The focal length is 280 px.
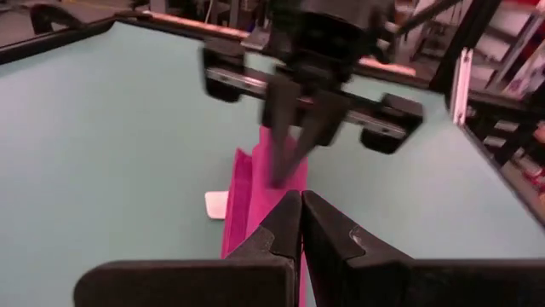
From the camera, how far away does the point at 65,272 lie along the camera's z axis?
19.6cm

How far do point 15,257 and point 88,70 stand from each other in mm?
341

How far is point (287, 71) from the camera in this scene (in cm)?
23.2

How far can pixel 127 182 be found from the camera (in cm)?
27.7

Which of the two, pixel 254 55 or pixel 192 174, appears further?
pixel 254 55

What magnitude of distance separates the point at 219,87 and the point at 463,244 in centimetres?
29.8

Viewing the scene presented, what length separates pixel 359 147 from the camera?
0.416m

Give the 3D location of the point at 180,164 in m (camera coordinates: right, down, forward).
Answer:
(-0.107, 0.010, 0.315)

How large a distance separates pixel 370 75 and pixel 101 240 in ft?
2.009

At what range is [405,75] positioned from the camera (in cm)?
64.1

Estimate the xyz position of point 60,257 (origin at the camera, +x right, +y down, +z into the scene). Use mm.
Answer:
(-160, 76, 204)

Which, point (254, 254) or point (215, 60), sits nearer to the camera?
point (254, 254)

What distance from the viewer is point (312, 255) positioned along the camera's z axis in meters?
0.086

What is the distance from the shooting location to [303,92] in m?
0.224

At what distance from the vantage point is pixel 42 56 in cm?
44.3

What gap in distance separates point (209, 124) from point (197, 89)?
11.3 cm

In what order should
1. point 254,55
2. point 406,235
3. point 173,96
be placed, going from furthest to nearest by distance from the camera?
point 254,55 → point 173,96 → point 406,235

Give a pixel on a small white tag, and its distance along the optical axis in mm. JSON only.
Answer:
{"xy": [216, 205], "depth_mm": 278}
